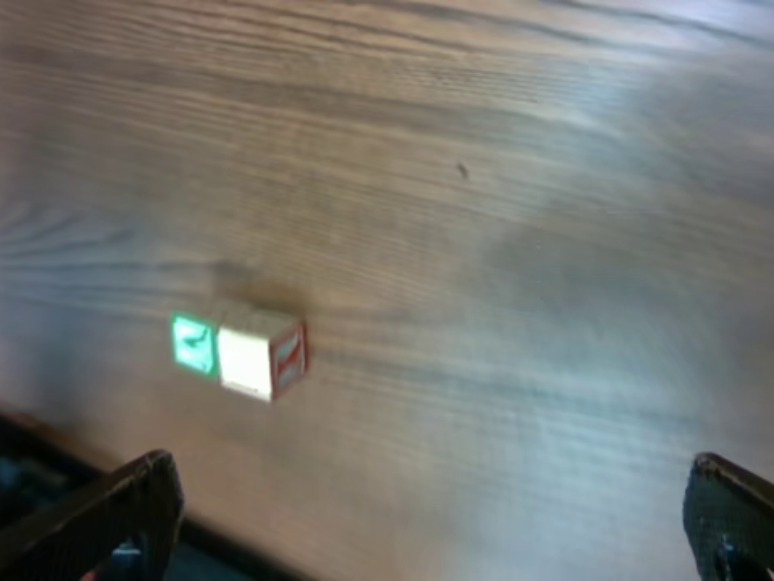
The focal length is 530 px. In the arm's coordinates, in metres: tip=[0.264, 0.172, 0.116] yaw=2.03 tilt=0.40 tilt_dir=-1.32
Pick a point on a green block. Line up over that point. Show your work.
Green block: pixel (192, 331)
Where the gripper would land: (553, 277)
Gap right in the image ≈ -0.166 m
Gap up in the image ≈ -0.042 m
Image right, in the arm's axes = (cos(yaw), sin(yaw)) = (cos(2.03), sin(2.03)) = (-0.443, 0.896)
Image up, in the arm's axes = (-sin(yaw), cos(yaw)) = (-0.896, -0.443)
Move = gap right · image right + gap up · image up = -0.166 · (-0.443, 0.896) + (-0.042) · (-0.896, -0.443) = (0.111, -0.130) m
Target = tip + move = (0.264, 0.172) + (0.111, -0.130) = (0.375, 0.042) m
Length of the move = √(0.111² + (-0.130)²) = 0.171 m
Already lined up (within 0.02 m)? 0.171 ≥ 0.02, so no
